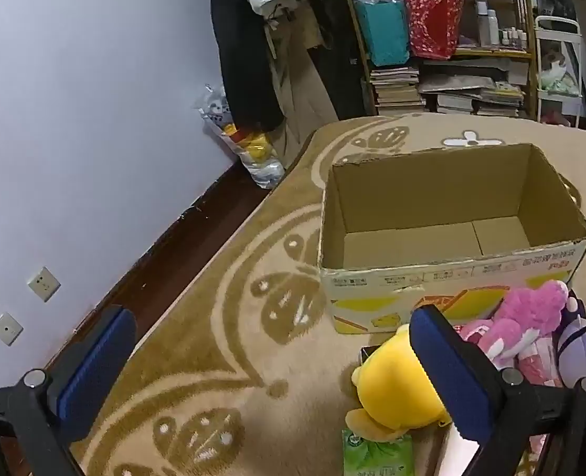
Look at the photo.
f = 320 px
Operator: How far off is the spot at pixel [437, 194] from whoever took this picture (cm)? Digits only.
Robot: 34.6
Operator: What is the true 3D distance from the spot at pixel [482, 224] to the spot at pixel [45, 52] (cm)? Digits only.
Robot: 113.9
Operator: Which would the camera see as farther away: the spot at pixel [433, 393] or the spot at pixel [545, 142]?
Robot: spot at pixel [545, 142]
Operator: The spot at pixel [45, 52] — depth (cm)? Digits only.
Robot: 63.0
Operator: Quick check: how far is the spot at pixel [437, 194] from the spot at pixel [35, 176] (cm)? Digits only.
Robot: 101.0
